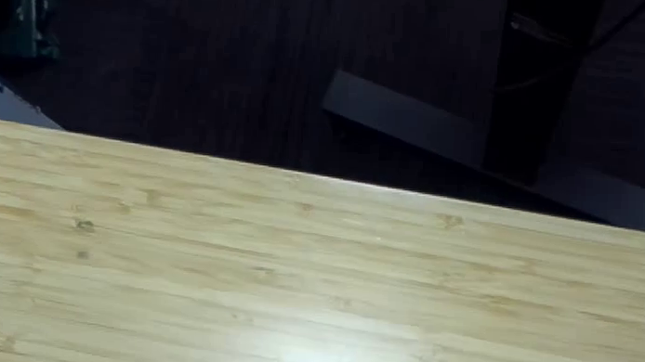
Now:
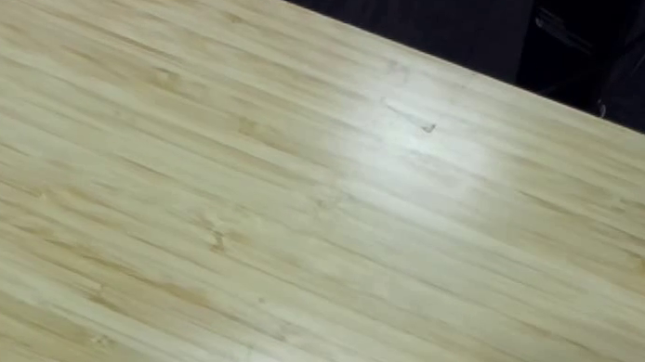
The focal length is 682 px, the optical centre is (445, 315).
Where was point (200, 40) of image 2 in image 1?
[282, 234]
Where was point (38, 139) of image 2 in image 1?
[178, 354]
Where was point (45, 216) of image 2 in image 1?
out of view
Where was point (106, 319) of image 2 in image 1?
out of view
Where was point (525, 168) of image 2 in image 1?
[579, 290]
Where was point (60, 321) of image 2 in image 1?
out of view
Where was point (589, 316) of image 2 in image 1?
out of view
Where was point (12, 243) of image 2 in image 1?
out of view
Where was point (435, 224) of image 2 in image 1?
[517, 355]
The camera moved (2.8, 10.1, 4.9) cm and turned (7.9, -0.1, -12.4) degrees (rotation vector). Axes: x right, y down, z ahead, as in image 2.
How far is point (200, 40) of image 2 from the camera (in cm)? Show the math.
Match in image 1: (282, 234)
Lens distortion: small
Corrected for the turn = (282, 234) rotated by (-7.9, 0.1, 12.4) degrees = (296, 295)
Parallax in y = 295 - 40 = 255 px
Pixels from centre = 295 - 315 = -20 px
Depth = (focal length · move down - pixels from centre · move ahead) / parallax = (682 · 10.1 - (-20) · 4.9) / 255 = (6888.2 - (-98)) / 255 = 6986.2 / 255 = 27.4 cm
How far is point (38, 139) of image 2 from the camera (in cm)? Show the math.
Match in image 1: (178, 354)
Lens distortion: small
Corrected for the turn = (178, 354) rotated by (-7.9, 0.1, 12.4) degrees = (164, 390)
Parallax in y = 390 - 139 = 251 px
Pixels from centre = 390 - 315 = 75 px
Depth = (focal length · move down - pixels from centre · move ahead) / parallax = (682 · 10.1 - 75 · 4.9) / 251 = (6888.2 - 367.5) / 251 = 6520.7 / 251 = 26.0 cm
